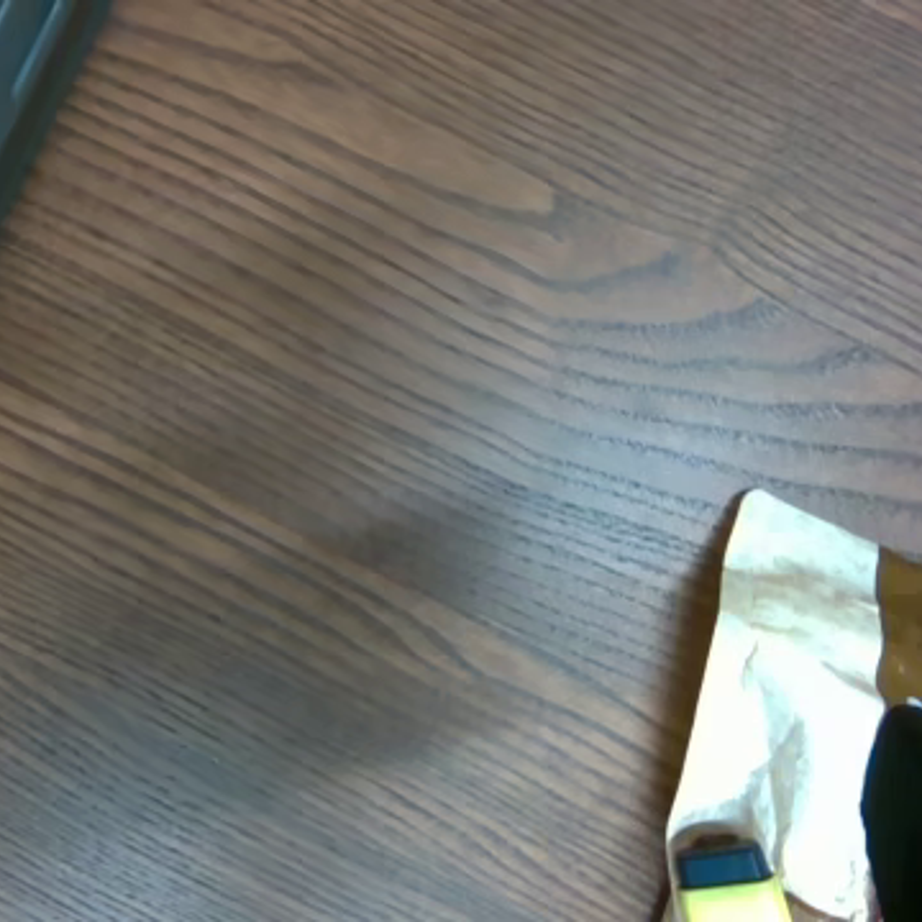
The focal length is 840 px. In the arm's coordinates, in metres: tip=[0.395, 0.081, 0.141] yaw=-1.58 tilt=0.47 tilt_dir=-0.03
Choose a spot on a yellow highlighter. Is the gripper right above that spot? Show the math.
Yellow highlighter: pixel (728, 882)
Where the gripper would land: (380, 587)
Offset right in the image ~ 0.089 m
Offset up in the image ~ -0.070 m
Image right, in the arm's axes = (cos(yaw), sin(yaw)) = (cos(-1.58), sin(-1.58)) = (-0.009, -1.000)
Image up, in the arm's axes = (-sin(yaw), cos(yaw)) = (1.000, -0.009)
Move = offset right * image right + offset up * image up = 0.089 * (-0.009, -1.000) + (-0.070) * (1.000, -0.009) = (-0.071, -0.088) m
Goal = tip + move = (0.395, 0.081) + (-0.071, -0.088) = (0.324, -0.007) m
Distance to move = sqrt((-0.071)**2 + (-0.088)**2) = 0.113 m
Lined up (within 0.02 m)? 0.113 >= 0.02, so no
